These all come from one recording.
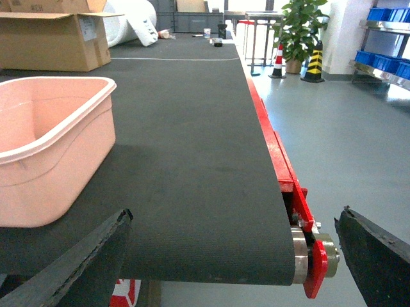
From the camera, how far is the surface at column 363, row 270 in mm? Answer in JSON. {"estimate_mm": 87}
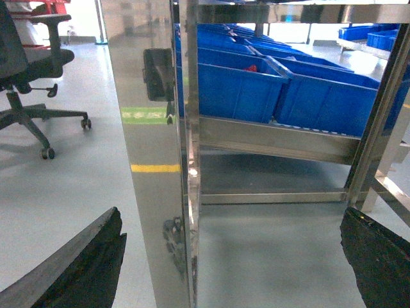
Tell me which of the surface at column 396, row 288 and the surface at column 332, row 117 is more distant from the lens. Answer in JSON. {"estimate": "surface at column 332, row 117"}
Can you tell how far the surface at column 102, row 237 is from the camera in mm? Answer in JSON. {"estimate_mm": 82}
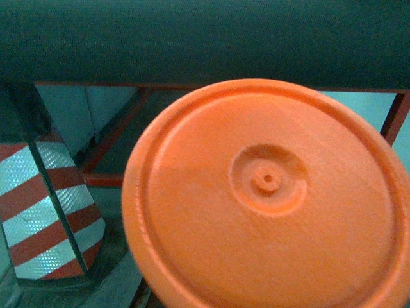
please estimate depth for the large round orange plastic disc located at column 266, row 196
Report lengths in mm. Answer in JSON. {"estimate_mm": 70}
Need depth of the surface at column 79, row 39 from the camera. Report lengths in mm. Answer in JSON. {"estimate_mm": 219}
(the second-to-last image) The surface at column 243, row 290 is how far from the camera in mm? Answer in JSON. {"estimate_mm": 678}
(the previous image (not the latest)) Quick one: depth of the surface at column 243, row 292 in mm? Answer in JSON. {"estimate_mm": 674}
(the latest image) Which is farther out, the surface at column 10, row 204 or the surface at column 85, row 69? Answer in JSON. {"estimate": "surface at column 10, row 204"}
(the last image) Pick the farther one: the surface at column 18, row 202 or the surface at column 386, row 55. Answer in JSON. {"estimate": "surface at column 18, row 202"}
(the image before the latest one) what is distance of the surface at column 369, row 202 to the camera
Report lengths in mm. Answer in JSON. {"estimate_mm": 870}
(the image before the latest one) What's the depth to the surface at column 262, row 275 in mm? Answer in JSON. {"estimate_mm": 717}
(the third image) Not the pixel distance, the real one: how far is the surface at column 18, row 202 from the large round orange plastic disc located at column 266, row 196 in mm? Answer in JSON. {"estimate_mm": 755}
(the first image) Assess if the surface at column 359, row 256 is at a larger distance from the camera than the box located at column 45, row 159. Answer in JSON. {"estimate": false}
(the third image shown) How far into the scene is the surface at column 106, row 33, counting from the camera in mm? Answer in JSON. {"estimate_mm": 215}
